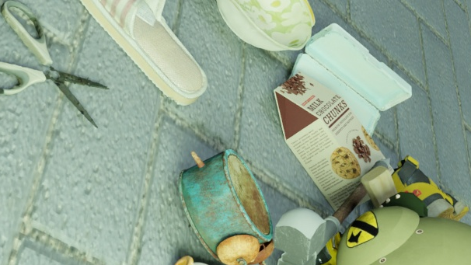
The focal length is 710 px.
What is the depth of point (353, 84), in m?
1.105
